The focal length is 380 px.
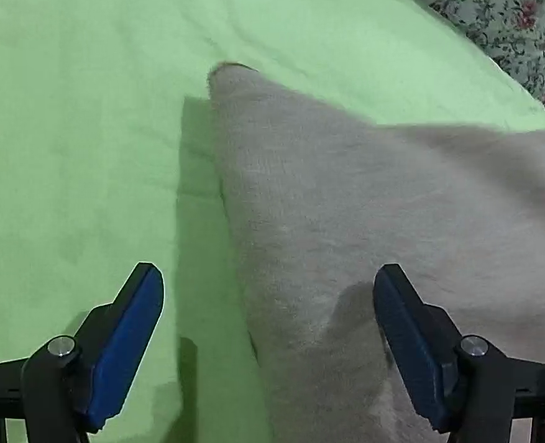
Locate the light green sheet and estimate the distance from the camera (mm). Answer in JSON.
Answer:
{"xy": [28, 63], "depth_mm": 163}

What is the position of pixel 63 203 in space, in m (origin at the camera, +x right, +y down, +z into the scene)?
(-0.092, -0.005, 0.152)

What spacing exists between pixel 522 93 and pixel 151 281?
57.1cm

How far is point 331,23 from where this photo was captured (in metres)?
0.284

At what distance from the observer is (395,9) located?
1.129 feet

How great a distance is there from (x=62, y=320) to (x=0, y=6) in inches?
7.32

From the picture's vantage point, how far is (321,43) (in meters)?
0.269

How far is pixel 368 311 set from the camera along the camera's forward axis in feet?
0.409

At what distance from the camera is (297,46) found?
256 millimetres

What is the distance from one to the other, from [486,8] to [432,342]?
1.565 feet

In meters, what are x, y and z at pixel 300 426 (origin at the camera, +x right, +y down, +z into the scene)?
(0.009, 0.065, 0.109)

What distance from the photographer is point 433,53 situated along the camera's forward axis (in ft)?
1.152

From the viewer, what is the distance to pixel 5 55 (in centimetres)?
15.7

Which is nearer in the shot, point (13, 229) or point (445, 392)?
point (445, 392)

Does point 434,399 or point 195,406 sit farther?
point 195,406

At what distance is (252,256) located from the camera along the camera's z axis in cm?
13.9

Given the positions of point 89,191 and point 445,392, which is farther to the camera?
point 89,191

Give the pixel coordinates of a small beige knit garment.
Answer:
(402, 212)

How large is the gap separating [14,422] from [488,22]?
0.581m
